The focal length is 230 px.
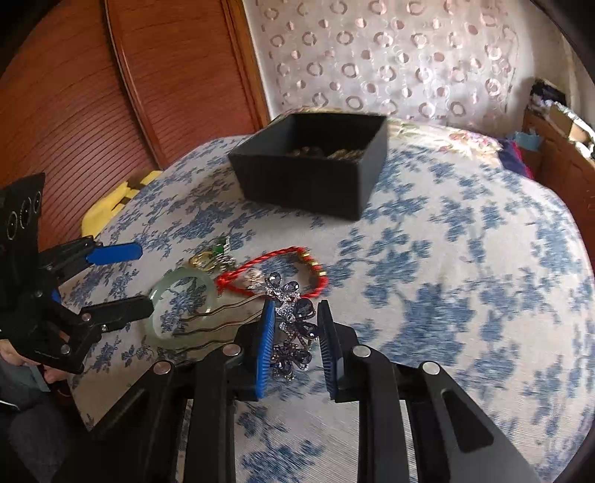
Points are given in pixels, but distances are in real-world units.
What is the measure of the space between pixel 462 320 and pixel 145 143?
3.532ft

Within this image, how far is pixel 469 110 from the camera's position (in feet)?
4.003

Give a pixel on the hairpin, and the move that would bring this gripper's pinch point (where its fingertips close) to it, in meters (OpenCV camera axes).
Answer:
(294, 323), offset (-0.002, 0.004, -0.007)

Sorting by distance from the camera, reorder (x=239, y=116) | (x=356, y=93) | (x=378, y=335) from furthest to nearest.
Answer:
(x=356, y=93)
(x=239, y=116)
(x=378, y=335)

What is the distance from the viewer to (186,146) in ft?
2.950

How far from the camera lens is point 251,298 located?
15.7cm

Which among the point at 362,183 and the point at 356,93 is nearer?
the point at 362,183

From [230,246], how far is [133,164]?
865 mm

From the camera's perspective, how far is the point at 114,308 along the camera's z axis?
108 millimetres

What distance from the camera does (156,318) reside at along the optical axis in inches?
6.25

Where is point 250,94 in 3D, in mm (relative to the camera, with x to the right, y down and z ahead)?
(-279, -956, 1143)

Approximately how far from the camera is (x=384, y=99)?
1.565m

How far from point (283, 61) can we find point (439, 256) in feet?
7.651

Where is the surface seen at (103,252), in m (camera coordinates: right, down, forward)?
(-0.181, 0.002, 0.158)

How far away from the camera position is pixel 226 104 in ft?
3.353

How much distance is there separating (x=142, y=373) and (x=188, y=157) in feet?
1.350

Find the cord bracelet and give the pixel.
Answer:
(277,253)

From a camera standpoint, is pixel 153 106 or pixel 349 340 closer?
pixel 349 340

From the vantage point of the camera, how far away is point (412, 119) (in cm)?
158.1
